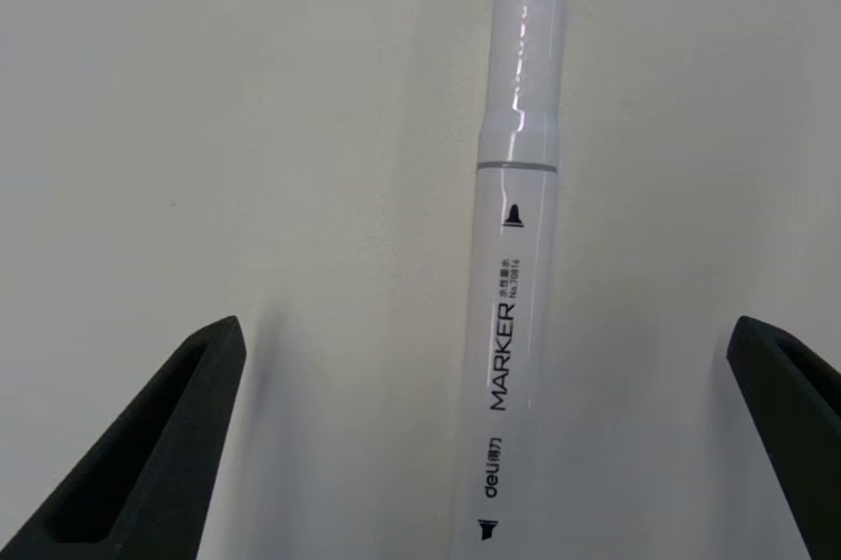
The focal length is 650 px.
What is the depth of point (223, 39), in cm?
13.7
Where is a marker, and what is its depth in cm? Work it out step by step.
Position in the image: (514, 205)
Opposite edges: (465, 349), (541, 355)
Apparent size = √((541 - 465)² + (355 - 349)²) = 76 px
Real size ≈ 1.5 cm
Distance = focal length × real size / apparent size = 650 × 1.5 / 76 = 12.8 cm
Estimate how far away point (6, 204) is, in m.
0.146
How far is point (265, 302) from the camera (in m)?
0.144
